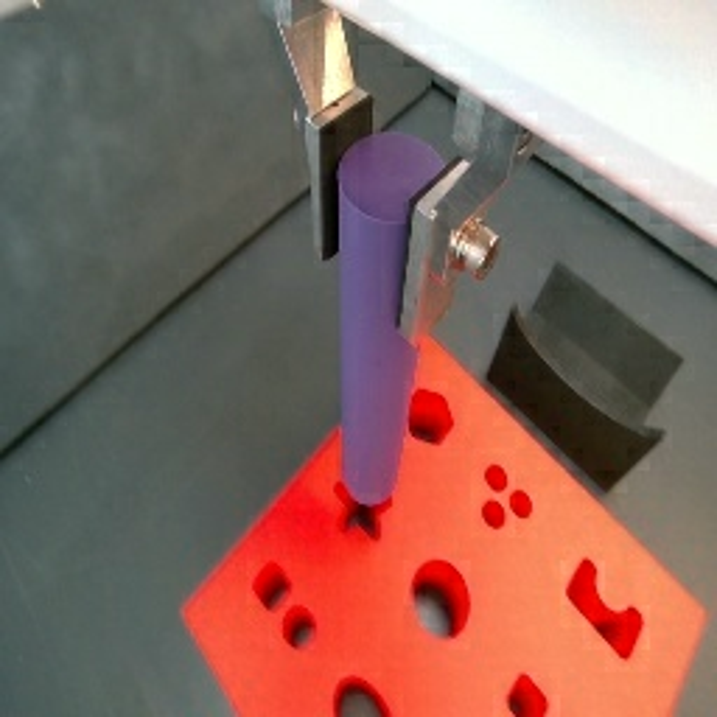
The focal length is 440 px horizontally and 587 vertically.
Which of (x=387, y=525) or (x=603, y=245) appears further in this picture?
(x=603, y=245)

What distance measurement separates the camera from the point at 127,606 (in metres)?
0.307

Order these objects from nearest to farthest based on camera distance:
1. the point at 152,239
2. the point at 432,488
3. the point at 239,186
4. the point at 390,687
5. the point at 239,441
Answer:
1. the point at 390,687
2. the point at 432,488
3. the point at 239,441
4. the point at 152,239
5. the point at 239,186

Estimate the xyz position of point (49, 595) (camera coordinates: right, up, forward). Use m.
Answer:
(-0.214, -0.125, 0.309)

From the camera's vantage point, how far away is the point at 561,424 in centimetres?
34.5

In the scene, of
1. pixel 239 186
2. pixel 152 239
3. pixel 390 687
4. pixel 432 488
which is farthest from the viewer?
pixel 239 186

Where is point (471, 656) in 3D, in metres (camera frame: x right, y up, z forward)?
(0.070, -0.128, 0.252)

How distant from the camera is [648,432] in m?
0.292

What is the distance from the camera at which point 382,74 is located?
507 millimetres

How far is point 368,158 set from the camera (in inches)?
5.20

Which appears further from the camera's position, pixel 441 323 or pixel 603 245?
pixel 603 245

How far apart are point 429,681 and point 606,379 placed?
258 mm

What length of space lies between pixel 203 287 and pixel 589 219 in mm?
412

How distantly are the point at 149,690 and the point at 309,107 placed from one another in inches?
11.63

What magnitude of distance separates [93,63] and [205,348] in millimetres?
200

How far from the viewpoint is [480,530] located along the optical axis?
0.282m

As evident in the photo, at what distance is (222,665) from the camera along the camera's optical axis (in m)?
0.248

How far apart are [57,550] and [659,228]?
58.6cm

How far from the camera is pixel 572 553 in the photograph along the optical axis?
0.907 ft

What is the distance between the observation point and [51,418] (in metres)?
0.367

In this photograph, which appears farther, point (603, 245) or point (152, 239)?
point (603, 245)

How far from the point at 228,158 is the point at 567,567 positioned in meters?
0.386

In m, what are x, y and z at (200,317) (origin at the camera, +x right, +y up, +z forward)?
(-0.140, 0.031, 0.410)
